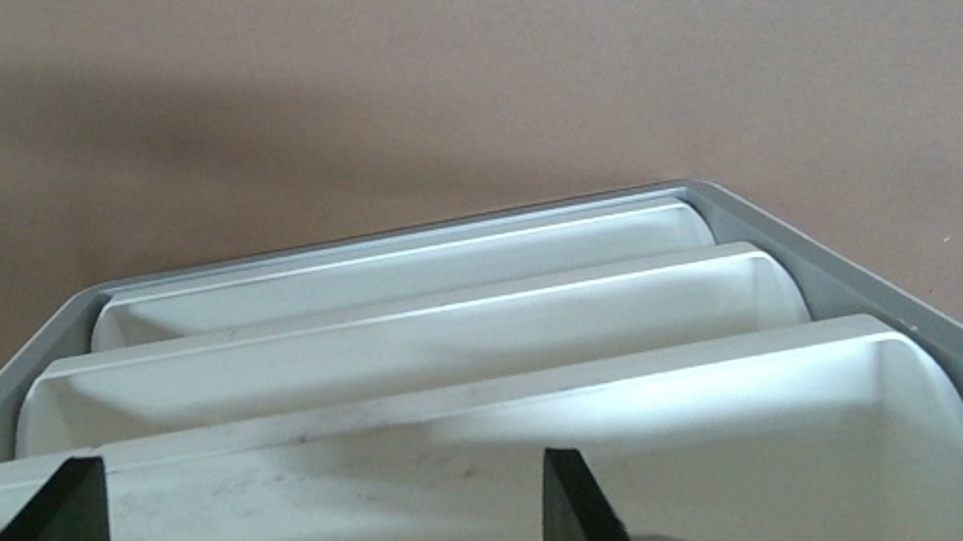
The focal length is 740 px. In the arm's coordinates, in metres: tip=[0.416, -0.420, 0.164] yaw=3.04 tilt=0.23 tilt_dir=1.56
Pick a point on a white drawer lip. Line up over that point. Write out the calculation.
White drawer lip: pixel (389, 418)
Where the gripper would land: (332, 416)
Offset right in the picture ≈ 0.014 m
Offset up in the picture ≈ -0.001 m
Picture right, in the arm's axes = (cos(yaw), sin(yaw)) = (cos(3.04), sin(3.04)) = (-0.995, 0.101)
Picture up, in the arm's axes = (-sin(yaw), cos(yaw)) = (-0.101, -0.995)
Move = offset right × picture right + offset up × picture up = 0.014 × (-0.995, 0.101) + (-0.001) × (-0.101, -0.995) = (-0.014, 0.002) m
Target = tip + move = (0.416, -0.420) + (-0.014, 0.002) = (0.402, -0.418) m
Distance to move = √((-0.014)² + 0.002²) = 0.014 m
Lined up already (within 0.02 m)? 0.014 < 0.02, so yes
